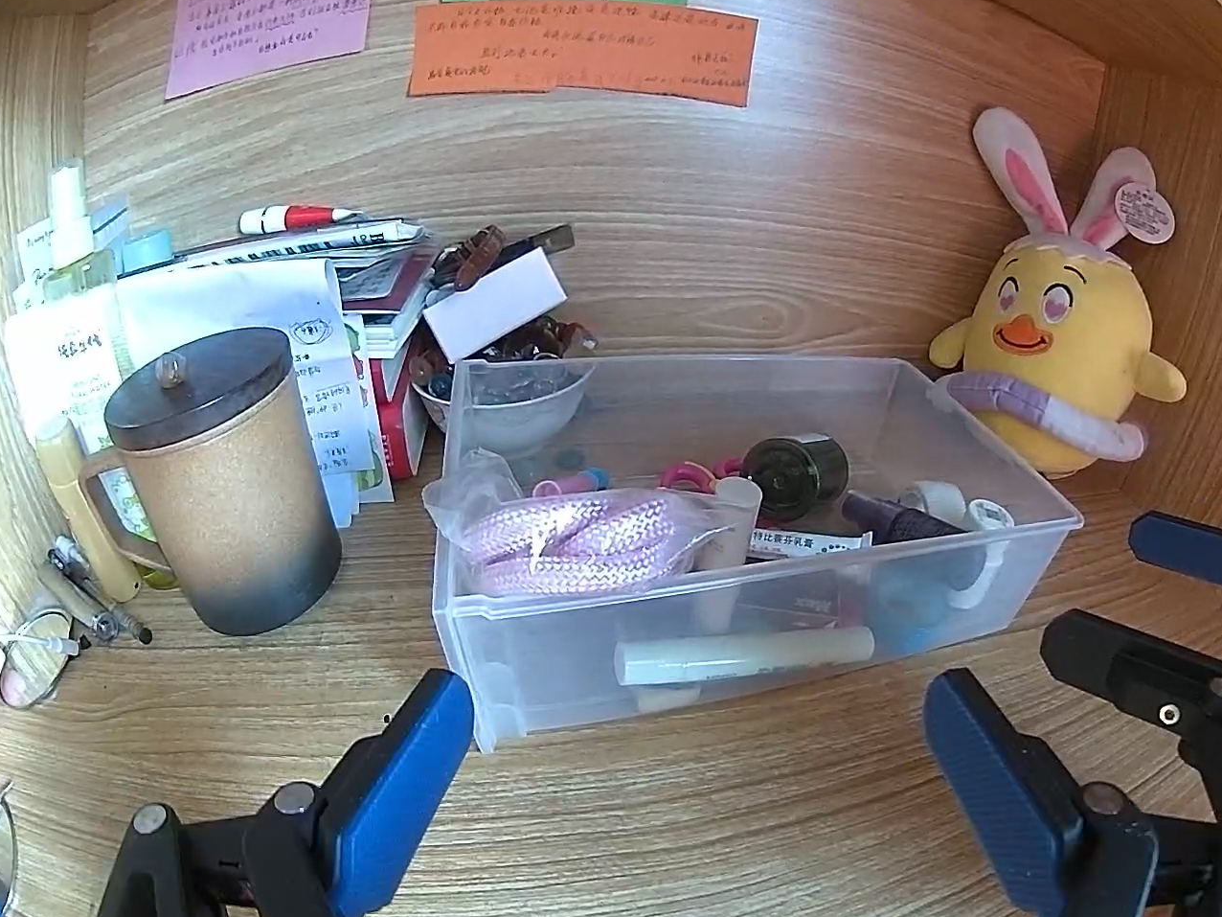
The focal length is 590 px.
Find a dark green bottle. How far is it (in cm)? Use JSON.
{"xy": [797, 469], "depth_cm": 26.7}
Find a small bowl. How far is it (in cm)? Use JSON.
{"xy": [521, 414], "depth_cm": 28.7}
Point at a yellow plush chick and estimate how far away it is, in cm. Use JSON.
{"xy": [1065, 345], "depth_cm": 32.1}
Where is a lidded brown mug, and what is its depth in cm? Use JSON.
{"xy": [222, 479], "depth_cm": 16.2}
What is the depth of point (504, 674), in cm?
16.7
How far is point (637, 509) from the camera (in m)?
0.156
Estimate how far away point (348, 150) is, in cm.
25.6
